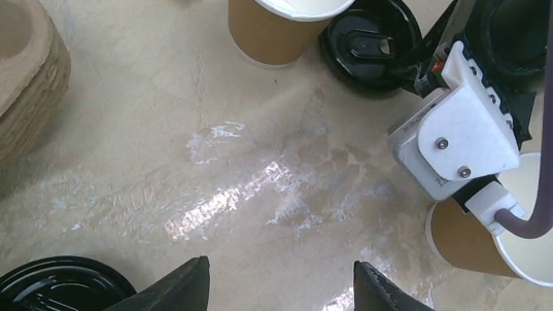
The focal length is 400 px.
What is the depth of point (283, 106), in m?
0.32
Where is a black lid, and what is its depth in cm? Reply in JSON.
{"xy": [363, 43], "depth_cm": 33.3}
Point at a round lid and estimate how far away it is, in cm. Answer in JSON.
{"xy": [46, 296], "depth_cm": 22.5}
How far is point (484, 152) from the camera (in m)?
0.18
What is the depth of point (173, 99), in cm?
29.4
